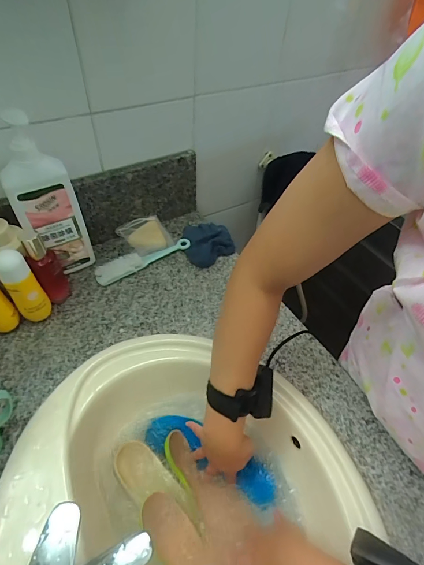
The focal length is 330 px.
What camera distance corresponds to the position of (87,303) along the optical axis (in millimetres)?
615

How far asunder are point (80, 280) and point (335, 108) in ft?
1.771

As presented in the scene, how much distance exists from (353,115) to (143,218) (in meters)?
0.532

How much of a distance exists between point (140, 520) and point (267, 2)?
85.4cm

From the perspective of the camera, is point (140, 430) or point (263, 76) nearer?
point (140, 430)

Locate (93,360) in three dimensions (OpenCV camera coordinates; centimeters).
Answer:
(-19.1, 12.5, 53.0)

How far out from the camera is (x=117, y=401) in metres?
0.526

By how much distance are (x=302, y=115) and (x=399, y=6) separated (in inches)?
12.98

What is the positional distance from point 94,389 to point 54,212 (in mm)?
296

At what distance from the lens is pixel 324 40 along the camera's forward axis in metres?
0.778

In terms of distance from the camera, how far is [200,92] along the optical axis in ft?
2.014

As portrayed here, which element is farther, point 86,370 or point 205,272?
point 205,272

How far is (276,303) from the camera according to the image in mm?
385

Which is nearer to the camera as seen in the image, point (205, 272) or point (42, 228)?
point (42, 228)

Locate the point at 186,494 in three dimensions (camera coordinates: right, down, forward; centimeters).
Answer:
(-3.9, 32.0, 49.8)

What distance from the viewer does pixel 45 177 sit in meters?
0.506

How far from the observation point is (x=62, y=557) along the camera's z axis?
0.306 metres

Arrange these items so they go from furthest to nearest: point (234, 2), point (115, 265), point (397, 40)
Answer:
point (397, 40) > point (115, 265) > point (234, 2)

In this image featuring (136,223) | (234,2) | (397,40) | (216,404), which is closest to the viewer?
(216,404)

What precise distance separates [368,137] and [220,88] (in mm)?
496

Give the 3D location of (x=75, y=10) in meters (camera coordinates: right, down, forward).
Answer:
(-0.135, -0.270, 0.328)

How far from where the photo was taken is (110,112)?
569 millimetres

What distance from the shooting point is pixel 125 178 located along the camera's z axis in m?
0.633
